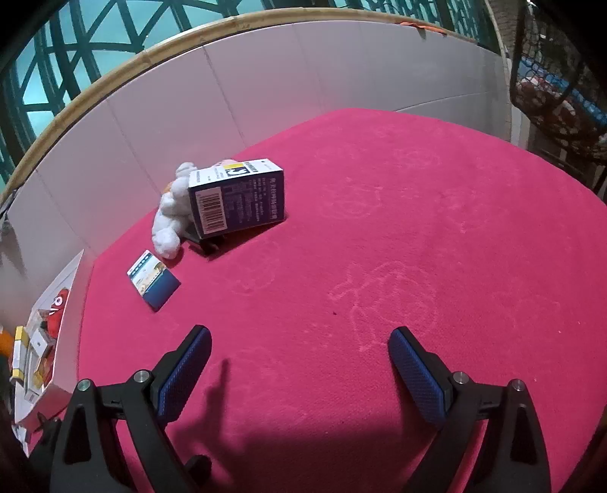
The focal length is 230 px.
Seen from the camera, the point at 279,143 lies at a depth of 382 millimetres.
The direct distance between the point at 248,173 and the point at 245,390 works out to 159 millimetres.
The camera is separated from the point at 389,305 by 130 millimetres.
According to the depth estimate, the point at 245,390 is 121 millimetres from the camera.
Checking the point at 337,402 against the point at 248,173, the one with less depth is the point at 337,402.
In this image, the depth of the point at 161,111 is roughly 295 millimetres.
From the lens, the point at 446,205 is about 167 millimetres away.
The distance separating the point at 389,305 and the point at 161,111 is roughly 449 millimetres.
